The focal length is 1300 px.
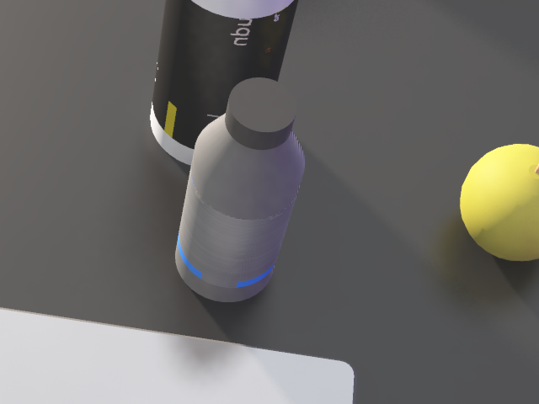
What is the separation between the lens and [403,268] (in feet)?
2.244

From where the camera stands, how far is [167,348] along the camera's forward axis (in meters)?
0.623

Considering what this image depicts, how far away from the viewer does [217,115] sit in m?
0.660

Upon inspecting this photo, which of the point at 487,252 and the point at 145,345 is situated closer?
the point at 145,345

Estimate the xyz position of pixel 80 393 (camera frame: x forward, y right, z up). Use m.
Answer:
(0.603, -0.088, -0.089)

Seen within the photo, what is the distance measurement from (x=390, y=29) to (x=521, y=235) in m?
0.178

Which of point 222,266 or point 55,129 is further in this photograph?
point 55,129

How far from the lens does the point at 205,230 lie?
61.0 cm

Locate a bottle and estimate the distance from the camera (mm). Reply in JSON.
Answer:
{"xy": [240, 194], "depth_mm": 579}

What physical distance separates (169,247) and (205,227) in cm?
6.5

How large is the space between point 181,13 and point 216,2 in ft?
0.088

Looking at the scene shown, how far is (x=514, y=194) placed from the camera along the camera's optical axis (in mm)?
655

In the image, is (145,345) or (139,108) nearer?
(145,345)

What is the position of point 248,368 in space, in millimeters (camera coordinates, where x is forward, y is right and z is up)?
(624, -10, -80)

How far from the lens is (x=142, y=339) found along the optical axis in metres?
0.623

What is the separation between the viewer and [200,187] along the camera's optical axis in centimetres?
59.1

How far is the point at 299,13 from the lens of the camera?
77.3cm

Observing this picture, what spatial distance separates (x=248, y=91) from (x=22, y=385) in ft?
0.569
